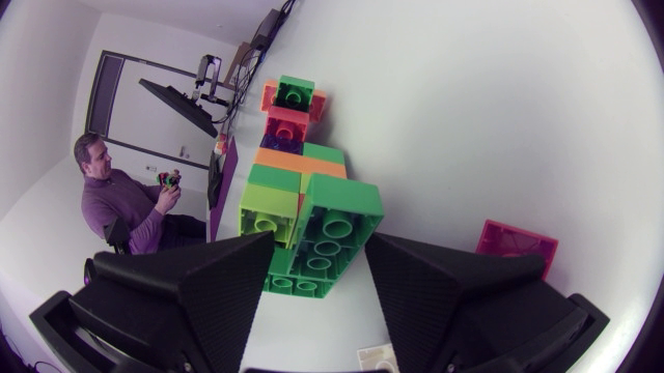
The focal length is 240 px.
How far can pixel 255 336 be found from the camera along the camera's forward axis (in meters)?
0.264

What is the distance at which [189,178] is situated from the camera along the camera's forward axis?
2.550 m

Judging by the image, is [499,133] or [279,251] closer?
[499,133]

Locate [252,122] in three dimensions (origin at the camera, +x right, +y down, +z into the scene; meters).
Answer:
(-0.176, -0.129, 0.560)

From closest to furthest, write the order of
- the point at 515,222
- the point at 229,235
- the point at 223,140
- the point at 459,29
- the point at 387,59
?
1. the point at 515,222
2. the point at 459,29
3. the point at 387,59
4. the point at 229,235
5. the point at 223,140

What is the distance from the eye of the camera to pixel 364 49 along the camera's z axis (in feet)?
0.682

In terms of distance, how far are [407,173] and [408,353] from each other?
9.9 centimetres

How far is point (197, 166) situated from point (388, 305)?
2901mm

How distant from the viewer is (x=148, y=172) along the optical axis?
2317 mm

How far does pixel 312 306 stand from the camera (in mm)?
179

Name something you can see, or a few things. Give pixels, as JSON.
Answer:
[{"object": "loose pink brick", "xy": [516, 249]}, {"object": "dark green end brick", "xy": [327, 242]}]

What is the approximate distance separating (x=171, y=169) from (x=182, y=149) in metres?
0.285

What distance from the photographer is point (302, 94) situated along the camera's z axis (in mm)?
192

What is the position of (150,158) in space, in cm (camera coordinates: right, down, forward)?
(-206.4, -20.1, 227.7)

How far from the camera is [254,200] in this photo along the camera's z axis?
4.64 inches

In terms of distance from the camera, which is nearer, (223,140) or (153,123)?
(223,140)

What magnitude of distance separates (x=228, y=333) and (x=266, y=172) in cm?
9.2

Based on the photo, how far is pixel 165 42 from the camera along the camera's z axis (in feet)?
6.015
